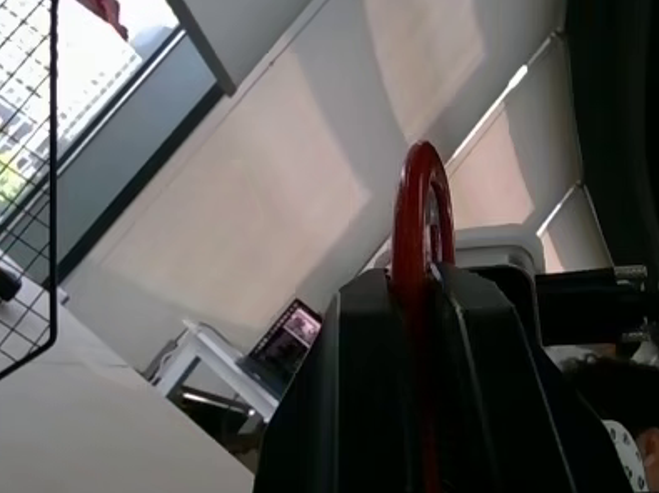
- How much extra depth does the surface at <421, 315> have over the surface at <481, 397>?
- Roughly 20 mm.
- depth from camera for the surface at <482, 423>
- Roughly 64 mm.
- Can you tell how far the surface at <481, 302> is from the camera?
- Roughly 77 mm.
- What is the depth value of the surface at <402, 342>?
- Roughly 73 mm.
